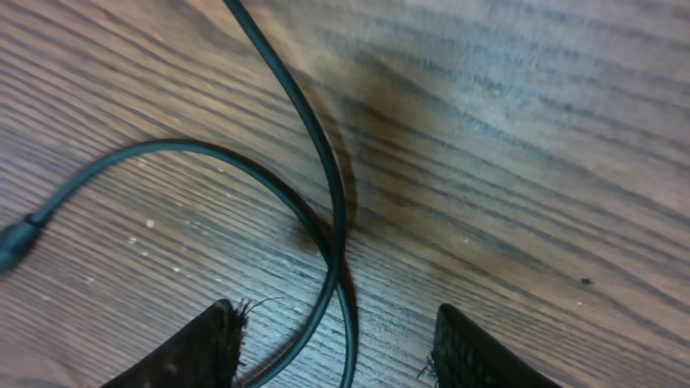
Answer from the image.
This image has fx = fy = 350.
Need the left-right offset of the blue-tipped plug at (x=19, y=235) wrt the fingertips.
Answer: left by 12.6 centimetres
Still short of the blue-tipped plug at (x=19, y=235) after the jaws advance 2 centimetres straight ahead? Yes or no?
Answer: yes
